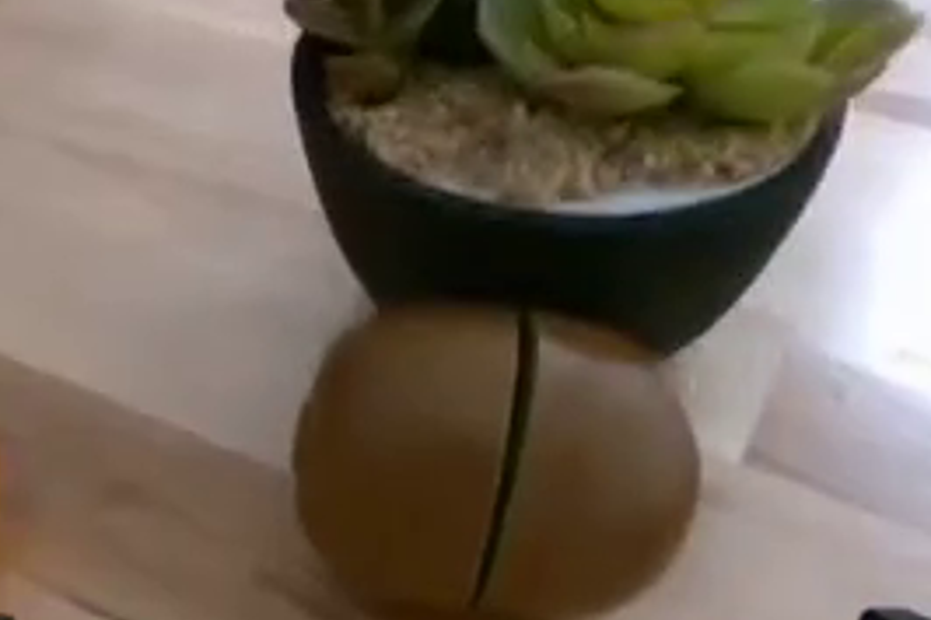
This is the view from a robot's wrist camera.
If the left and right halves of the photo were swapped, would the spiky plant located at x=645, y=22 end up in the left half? Yes
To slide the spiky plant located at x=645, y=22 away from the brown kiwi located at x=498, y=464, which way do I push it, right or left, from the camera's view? Right
